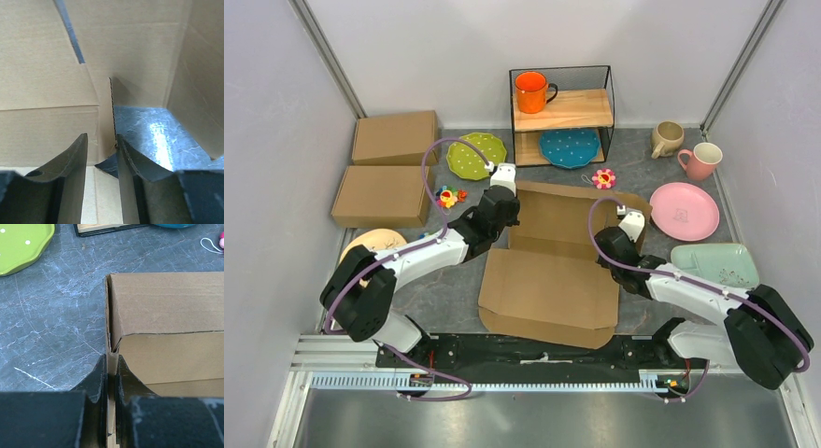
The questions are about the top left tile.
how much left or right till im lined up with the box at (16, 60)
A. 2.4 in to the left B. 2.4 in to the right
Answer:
A
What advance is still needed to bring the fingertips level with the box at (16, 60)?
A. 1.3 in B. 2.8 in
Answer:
A
